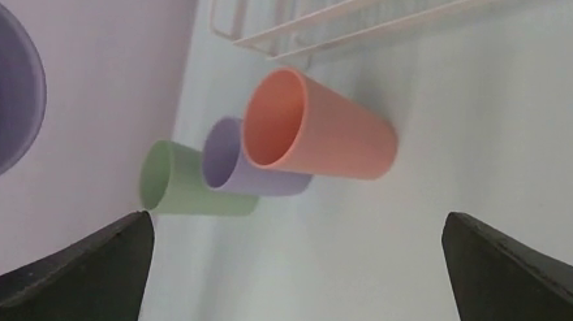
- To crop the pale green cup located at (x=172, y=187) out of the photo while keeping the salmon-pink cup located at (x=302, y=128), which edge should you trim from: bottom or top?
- Bottom.
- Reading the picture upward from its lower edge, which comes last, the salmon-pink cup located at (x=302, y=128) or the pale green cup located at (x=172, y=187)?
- The salmon-pink cup.
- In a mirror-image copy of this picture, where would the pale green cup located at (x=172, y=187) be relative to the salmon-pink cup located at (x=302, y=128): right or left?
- Right.
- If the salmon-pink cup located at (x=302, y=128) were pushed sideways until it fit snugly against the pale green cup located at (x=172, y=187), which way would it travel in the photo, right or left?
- Left.
